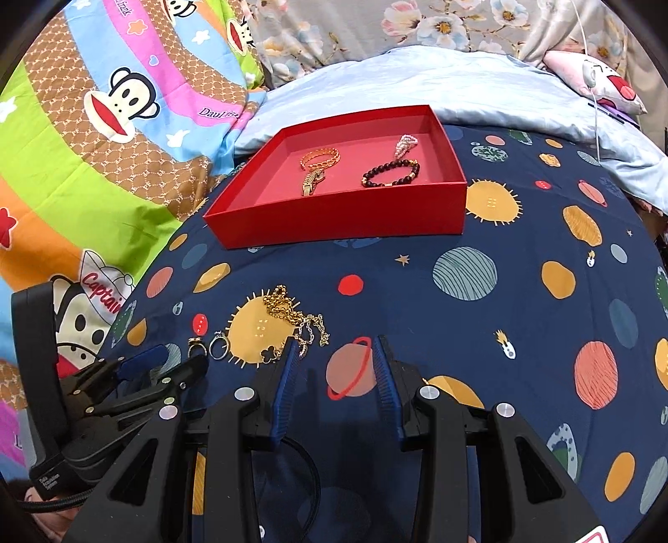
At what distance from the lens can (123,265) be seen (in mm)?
291

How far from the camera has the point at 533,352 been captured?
123 mm

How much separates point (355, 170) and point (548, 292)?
0.252 metres

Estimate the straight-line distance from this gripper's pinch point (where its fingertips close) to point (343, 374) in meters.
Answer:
0.033

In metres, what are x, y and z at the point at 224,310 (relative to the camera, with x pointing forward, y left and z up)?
(0.211, 0.097, -0.026)

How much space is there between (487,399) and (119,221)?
47.4 centimetres

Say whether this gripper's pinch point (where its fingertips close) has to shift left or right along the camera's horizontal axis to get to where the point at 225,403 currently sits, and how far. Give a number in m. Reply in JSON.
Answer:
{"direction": "left", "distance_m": 0.035}

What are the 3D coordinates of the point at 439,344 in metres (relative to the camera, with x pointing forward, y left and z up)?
(0.148, -0.064, -0.039)

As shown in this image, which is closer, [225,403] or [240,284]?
[225,403]

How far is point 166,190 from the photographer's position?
365 mm

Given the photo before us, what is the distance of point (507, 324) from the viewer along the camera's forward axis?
0.460 feet

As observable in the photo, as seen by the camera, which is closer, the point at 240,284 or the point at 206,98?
the point at 240,284

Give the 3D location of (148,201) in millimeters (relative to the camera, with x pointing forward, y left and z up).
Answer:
(331, 308, 132)

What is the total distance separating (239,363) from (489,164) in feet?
1.098

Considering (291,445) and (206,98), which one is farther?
(206,98)

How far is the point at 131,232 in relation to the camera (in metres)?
0.299

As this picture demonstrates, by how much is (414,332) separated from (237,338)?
0.133 metres

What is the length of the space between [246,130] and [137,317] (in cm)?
43.9

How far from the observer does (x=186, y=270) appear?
27.2 centimetres

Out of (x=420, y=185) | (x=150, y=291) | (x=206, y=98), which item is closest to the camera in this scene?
(x=420, y=185)

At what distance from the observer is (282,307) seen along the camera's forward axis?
197 millimetres

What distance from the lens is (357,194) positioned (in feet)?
0.598

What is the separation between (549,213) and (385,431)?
24.1 centimetres

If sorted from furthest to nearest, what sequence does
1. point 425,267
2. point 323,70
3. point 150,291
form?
point 323,70, point 150,291, point 425,267

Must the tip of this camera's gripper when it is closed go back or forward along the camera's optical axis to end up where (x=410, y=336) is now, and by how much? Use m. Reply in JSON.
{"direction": "forward", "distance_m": 0.028}

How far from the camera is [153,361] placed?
0.172 m

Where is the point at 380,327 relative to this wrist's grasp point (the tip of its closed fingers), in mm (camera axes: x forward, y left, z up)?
(38, -29, 6)
